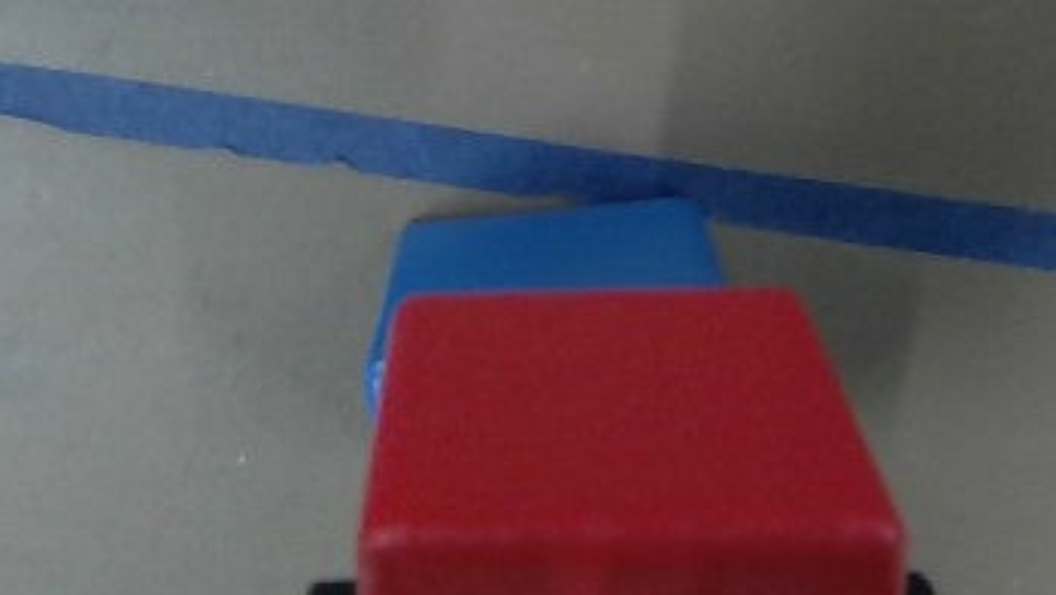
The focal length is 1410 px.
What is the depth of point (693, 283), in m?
0.20
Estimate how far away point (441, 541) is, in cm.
12.7
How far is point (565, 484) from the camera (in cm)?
13.4
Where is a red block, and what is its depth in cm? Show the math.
Location: (629, 593)
Endpoints: (359, 581), (902, 581)
Span in pixels = 902 - 359 = 543 px
True span ≈ 4.9 cm
Distance = focal length * true span / span in pixels = 1410 * 4.9 / 543 = 12.7 cm
